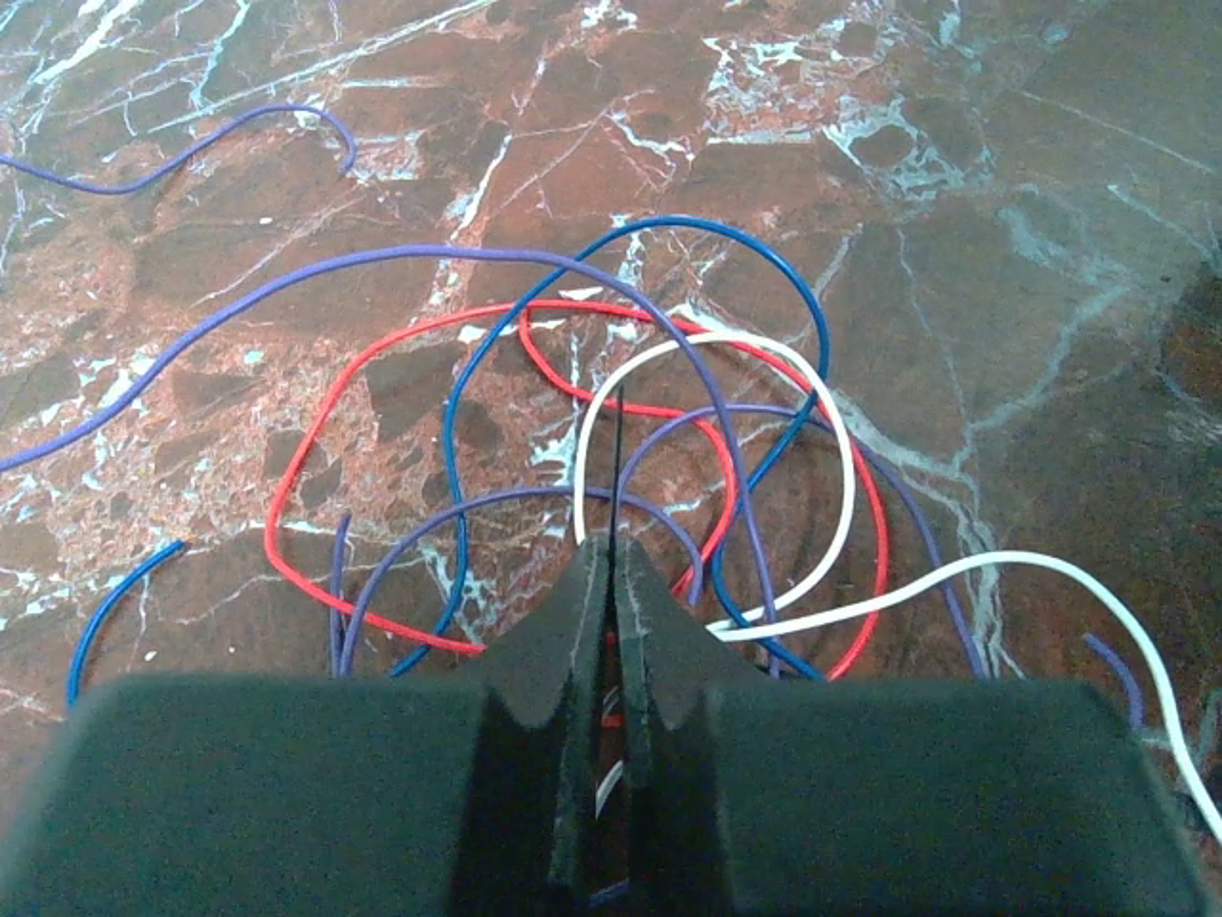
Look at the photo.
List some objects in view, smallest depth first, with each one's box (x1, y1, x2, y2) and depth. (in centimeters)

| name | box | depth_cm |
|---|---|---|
| purple cable | [1083, 632, 1144, 732] | 13.6 |
| blue cable | [65, 541, 187, 709] | 15.2 |

